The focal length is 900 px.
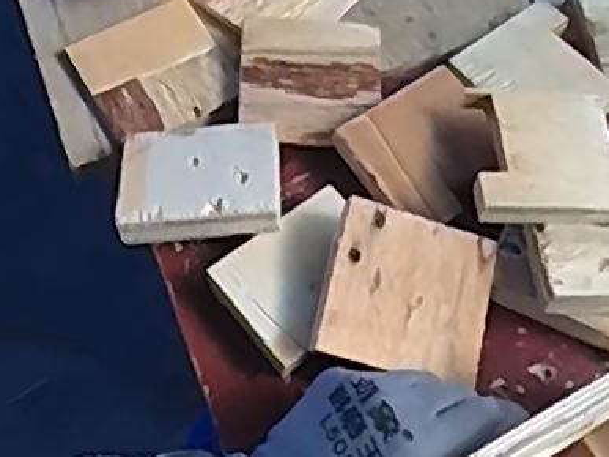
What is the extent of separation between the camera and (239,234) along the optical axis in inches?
19.88

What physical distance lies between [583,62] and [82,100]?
1.057ft

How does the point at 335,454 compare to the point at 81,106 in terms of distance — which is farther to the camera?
the point at 81,106

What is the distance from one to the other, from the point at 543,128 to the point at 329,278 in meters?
0.16

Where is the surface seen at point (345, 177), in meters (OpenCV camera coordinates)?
(0.025, -0.031, 0.538)

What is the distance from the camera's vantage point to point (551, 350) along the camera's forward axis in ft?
1.69

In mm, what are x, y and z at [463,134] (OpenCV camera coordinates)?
(96, -56, 536)

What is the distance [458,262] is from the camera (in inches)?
19.67

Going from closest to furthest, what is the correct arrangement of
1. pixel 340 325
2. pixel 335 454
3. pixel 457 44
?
pixel 335 454 → pixel 340 325 → pixel 457 44

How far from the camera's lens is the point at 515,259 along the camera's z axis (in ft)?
1.70

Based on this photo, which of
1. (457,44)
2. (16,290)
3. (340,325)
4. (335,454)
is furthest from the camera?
(16,290)

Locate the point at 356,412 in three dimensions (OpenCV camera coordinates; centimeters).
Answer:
(2.4, 8.3, 41.9)

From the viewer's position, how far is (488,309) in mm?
503

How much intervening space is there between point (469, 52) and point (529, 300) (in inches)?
6.94

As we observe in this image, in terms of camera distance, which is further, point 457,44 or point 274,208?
point 457,44

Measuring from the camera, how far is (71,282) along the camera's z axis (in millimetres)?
1313

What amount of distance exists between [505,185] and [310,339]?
0.14 meters

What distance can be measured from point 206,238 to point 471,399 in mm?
171

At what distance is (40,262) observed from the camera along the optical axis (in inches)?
50.85

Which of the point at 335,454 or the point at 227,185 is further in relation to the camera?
the point at 227,185

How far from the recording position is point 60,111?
56.1 centimetres

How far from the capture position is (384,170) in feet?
1.74

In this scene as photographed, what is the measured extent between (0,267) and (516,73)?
89.4 cm
